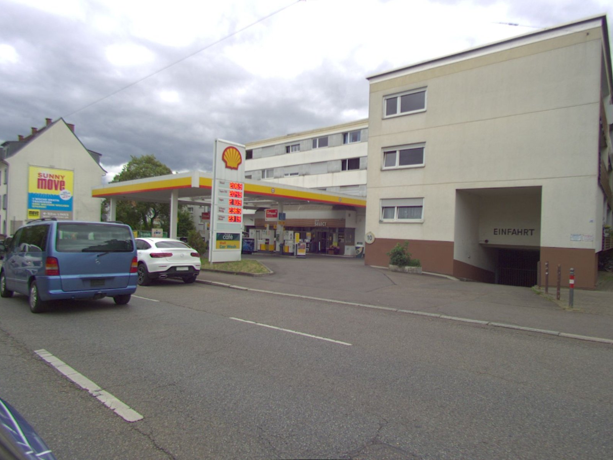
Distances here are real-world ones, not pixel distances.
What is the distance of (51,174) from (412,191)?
49.4 m

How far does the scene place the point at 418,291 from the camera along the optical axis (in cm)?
1126

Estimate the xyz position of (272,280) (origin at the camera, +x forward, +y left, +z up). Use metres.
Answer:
(14.82, 1.30, -1.89)

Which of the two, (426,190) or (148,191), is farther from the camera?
(148,191)

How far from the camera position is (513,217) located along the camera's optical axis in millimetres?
19342

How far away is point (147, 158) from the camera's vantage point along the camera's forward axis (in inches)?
2225

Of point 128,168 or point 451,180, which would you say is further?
point 128,168

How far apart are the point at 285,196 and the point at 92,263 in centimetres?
2061

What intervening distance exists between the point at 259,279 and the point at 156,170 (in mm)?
47684

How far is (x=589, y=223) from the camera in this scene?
14.2 m

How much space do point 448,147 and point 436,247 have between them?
4635mm

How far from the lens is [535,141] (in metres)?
15.5

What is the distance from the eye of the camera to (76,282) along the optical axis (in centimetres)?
694

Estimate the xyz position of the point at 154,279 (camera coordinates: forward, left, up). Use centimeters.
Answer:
(794, 312, -99)

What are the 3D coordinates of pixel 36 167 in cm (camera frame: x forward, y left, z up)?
(4899, 3389, 763)

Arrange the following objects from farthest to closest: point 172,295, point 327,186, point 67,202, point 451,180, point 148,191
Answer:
point 67,202
point 327,186
point 148,191
point 451,180
point 172,295

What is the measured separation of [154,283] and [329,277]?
8.21m

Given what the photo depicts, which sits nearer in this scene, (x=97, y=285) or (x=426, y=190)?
(x=97, y=285)

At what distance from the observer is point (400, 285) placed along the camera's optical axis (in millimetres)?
12914

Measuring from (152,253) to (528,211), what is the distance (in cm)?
1806

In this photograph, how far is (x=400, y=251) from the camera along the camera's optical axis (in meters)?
16.7

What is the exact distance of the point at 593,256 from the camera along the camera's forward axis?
556 inches

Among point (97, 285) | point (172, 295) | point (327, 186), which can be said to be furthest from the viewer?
point (327, 186)
